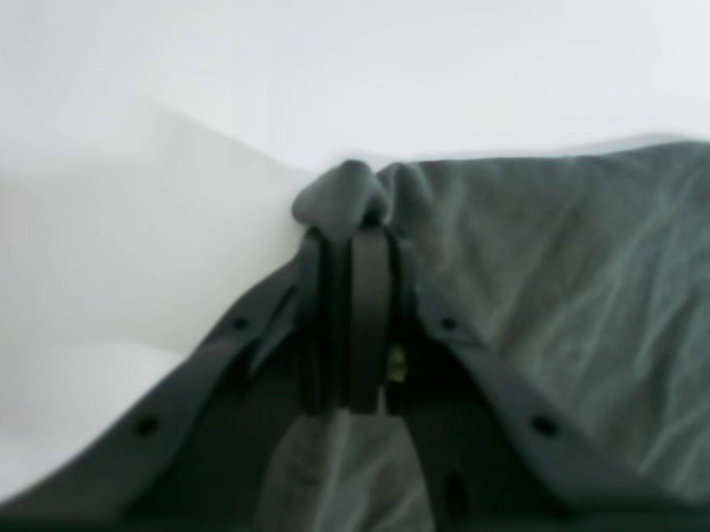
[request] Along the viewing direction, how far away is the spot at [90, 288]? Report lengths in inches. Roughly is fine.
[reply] 5 inches
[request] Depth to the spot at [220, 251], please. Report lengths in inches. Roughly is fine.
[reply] 5 inches
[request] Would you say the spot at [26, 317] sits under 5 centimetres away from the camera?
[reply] No
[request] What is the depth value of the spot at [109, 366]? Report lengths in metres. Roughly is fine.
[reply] 0.12 metres
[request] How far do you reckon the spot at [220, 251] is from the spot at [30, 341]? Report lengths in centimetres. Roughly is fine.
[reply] 5 centimetres
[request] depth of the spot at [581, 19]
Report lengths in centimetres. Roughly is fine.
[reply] 14 centimetres
